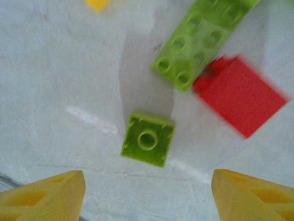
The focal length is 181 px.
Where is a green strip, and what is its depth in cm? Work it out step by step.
Position in the image: (202, 41)
Edges: (184, 17), (221, 47)
Apparent size = √((221 - 184)² + (47 - 17)²) = 48 px
Physical size ≈ 3.1 cm
Depth = focal length · physical size / apparent size = 181 · 3.1 / 48 = 11.7 cm
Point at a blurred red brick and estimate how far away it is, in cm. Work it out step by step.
Position in the image: (238, 96)
Edges: (208, 67), (267, 120)
Apparent size = √((267 - 208)² + (120 - 67)²) = 79 px
Physical size ≈ 4.7 cm
Depth = focal length · physical size / apparent size = 181 · 4.7 / 79 = 10.8 cm
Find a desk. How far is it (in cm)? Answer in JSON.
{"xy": [69, 69], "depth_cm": 14.4}
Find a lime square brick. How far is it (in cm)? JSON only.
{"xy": [148, 138], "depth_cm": 12.7}
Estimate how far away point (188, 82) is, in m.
0.120
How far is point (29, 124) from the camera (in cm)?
15.8
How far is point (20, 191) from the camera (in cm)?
6.9
